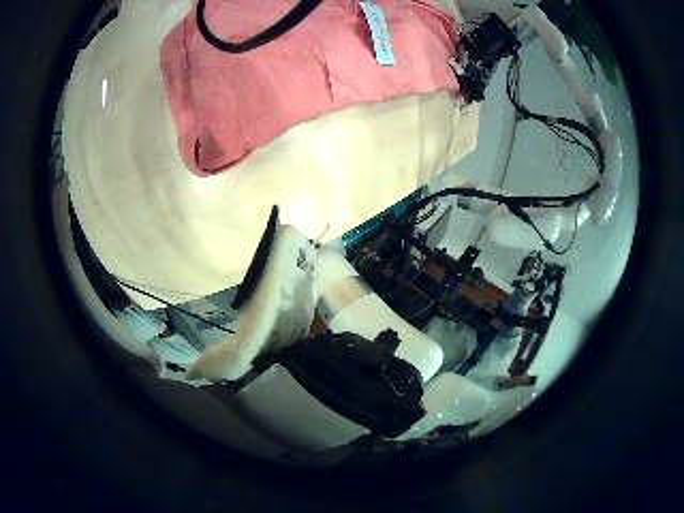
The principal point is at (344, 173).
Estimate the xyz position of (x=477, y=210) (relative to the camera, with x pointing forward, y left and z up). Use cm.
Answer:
(38.2, -39.1, -11.0)

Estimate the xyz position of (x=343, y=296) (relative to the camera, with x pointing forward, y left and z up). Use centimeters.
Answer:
(20.3, 0.2, -18.2)

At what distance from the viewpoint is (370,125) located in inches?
9.95

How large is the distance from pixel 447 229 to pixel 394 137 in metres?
1.591

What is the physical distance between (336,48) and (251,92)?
0.110 metres

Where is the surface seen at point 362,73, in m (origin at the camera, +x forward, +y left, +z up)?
(0.187, -0.023, 0.128)

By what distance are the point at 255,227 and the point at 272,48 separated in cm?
21.6

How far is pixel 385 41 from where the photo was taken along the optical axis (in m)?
0.172

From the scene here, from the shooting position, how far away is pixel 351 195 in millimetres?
280

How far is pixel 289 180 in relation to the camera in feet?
0.684

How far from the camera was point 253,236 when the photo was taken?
0.662ft

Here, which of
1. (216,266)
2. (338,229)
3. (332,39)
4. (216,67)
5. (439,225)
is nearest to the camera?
(216,67)

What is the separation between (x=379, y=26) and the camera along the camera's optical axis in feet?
0.514

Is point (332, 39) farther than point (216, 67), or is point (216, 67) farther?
point (332, 39)

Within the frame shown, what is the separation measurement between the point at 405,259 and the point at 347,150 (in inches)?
22.83

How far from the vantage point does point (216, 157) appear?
113 millimetres

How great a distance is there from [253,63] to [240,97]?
33mm

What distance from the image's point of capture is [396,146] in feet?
0.993

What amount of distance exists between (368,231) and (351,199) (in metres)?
0.197

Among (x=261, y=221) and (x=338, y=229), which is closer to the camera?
(x=261, y=221)

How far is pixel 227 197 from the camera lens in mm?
168

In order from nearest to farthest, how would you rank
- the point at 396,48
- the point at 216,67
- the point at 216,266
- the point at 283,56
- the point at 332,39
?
the point at 216,67
the point at 283,56
the point at 332,39
the point at 216,266
the point at 396,48

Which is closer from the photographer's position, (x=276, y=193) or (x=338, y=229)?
(x=276, y=193)
